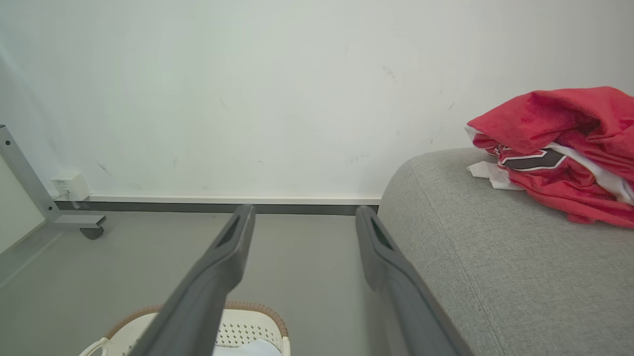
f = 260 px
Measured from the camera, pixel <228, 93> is 27.0 inches away.
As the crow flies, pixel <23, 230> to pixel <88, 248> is 7.0 inches.
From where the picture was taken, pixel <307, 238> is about 30.2 inches away.
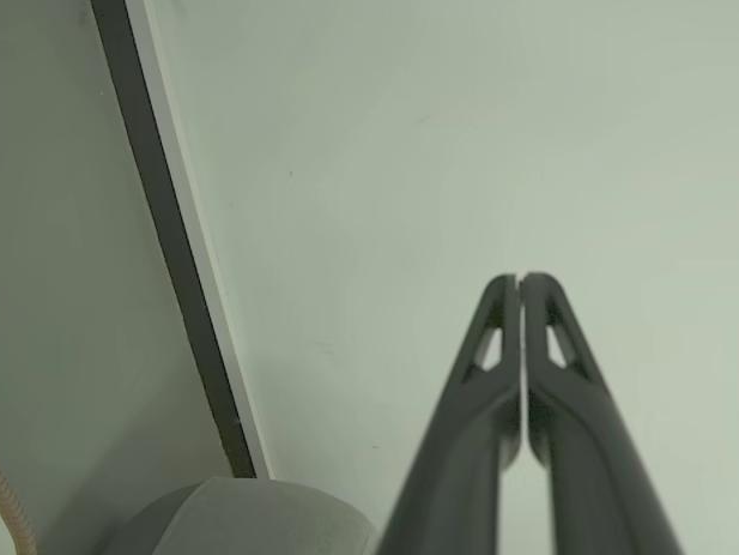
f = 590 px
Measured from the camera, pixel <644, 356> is 31.5 inches away.
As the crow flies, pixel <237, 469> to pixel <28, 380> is 19.0 inches.
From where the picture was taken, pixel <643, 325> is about 30.6 inches away.
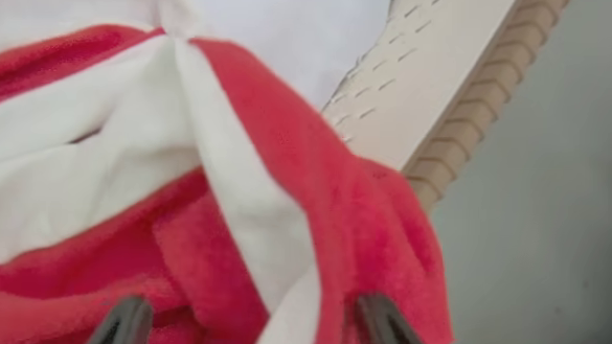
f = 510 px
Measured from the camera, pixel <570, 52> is 15.1 inches away.
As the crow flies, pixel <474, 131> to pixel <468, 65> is 1.0 inches.
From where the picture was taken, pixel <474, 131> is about 5.3 inches away.
